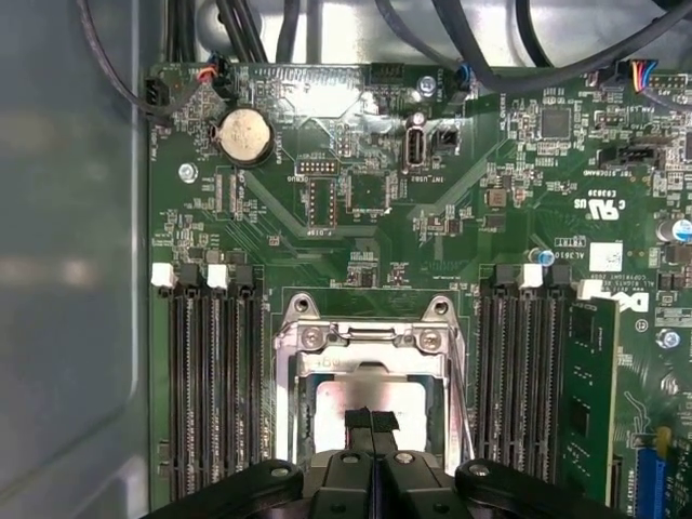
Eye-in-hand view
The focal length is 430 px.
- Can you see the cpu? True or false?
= true
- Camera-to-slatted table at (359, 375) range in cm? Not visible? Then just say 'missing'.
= missing
